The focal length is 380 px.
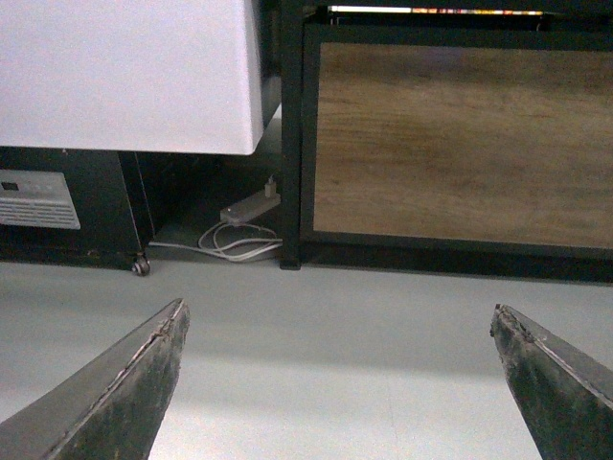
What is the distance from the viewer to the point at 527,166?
2.582 ft

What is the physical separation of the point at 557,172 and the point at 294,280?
613 millimetres

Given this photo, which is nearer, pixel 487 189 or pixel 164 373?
pixel 164 373

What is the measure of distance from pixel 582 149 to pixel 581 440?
0.879 meters

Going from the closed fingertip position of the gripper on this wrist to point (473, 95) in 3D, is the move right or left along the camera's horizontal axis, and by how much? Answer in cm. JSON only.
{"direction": "right", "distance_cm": 31.1}

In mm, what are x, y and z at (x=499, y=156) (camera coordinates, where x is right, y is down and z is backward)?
(398, -158, -781)

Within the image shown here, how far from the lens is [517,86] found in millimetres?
711

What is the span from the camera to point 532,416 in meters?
0.085

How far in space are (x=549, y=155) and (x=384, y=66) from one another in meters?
0.386

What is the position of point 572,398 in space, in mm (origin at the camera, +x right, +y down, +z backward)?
(52, 32, -74)

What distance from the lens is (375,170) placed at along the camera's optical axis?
2.739 feet

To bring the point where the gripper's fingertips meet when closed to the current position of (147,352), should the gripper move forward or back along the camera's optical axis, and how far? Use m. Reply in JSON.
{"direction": "back", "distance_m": 0.023}

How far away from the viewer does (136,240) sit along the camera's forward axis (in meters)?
0.903

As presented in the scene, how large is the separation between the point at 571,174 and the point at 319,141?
0.530 metres

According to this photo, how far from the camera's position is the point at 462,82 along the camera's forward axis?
2.348 feet

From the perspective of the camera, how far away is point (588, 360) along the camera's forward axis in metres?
0.076

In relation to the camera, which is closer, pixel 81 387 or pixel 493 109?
pixel 81 387

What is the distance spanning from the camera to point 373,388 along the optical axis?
27.54 inches

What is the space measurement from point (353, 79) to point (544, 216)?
20.41 inches

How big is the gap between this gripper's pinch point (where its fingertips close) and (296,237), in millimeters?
805

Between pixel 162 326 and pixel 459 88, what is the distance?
772 millimetres

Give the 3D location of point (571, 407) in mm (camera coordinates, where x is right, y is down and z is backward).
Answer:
(52, 34, -74)

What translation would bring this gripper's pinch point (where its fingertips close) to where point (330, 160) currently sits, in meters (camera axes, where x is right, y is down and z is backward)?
(0.045, -0.180, -0.728)

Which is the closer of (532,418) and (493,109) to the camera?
(532,418)

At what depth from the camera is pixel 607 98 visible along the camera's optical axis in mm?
711
